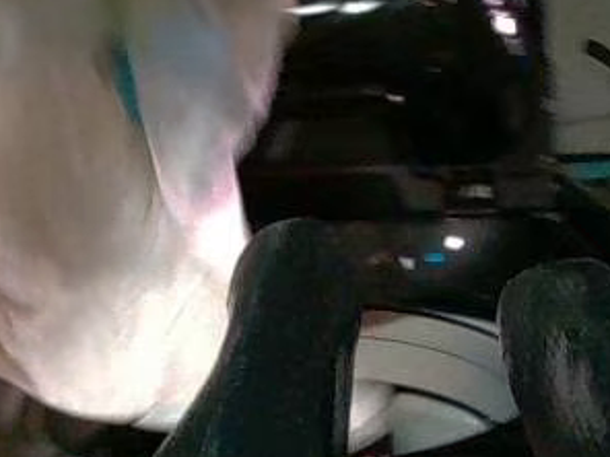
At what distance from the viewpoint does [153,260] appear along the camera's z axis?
1.392ft

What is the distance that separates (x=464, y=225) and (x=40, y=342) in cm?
36.6

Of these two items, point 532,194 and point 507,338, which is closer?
point 507,338

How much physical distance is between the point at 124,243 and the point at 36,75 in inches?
3.62

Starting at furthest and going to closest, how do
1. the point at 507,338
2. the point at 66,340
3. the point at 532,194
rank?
the point at 532,194 → the point at 66,340 → the point at 507,338

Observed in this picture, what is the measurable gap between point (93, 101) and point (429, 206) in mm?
349

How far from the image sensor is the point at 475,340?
1.979 ft

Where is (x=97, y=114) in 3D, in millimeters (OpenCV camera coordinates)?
(-94, -52, 389)

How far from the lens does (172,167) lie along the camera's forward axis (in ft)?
1.338

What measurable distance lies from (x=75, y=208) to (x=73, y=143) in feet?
0.106

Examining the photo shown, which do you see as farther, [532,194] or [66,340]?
[532,194]

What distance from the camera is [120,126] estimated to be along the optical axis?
0.395 meters

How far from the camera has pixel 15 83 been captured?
1.201 feet

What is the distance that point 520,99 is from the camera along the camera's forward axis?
0.651 m

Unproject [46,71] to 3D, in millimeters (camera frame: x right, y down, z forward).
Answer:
(-111, -68, 371)

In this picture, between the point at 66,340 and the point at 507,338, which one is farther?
the point at 66,340

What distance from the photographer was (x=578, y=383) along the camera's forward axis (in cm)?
7.7

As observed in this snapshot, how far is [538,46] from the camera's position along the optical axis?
0.629 meters

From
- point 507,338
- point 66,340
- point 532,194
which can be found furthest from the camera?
point 532,194

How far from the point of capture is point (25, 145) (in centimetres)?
37.9

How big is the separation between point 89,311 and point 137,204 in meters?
0.060

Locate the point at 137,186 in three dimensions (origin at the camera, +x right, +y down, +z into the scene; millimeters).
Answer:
(-80, -20, 410)

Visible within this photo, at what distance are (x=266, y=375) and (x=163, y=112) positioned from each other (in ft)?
1.103
